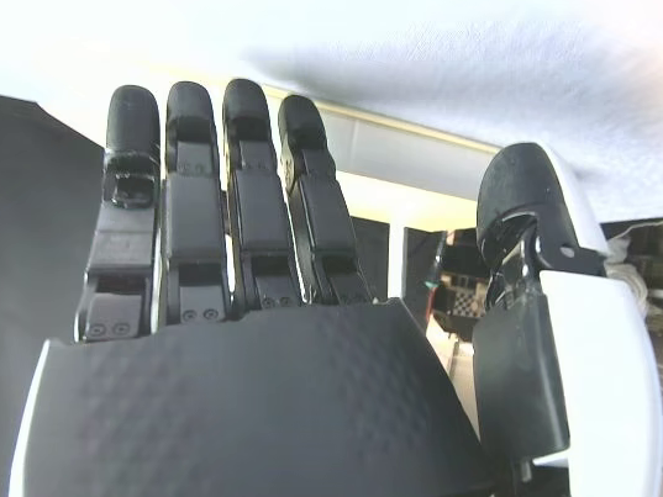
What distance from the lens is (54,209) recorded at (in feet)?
1.57

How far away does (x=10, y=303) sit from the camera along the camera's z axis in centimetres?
45.2

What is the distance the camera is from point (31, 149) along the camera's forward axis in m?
0.46

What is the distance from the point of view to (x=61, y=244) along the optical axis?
482mm

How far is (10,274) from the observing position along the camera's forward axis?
0.45 metres
